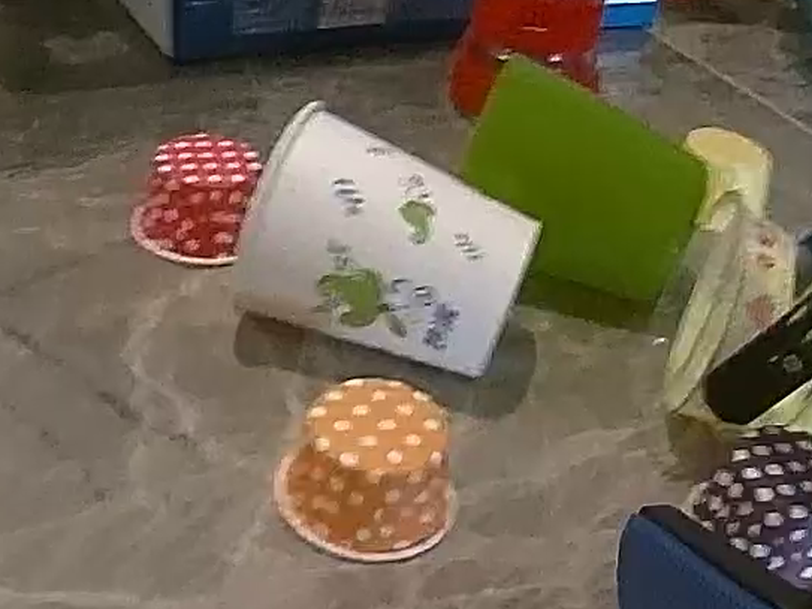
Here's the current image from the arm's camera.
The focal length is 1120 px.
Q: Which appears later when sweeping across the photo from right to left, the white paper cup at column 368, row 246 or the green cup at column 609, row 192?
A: the white paper cup
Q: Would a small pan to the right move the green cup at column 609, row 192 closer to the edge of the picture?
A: no
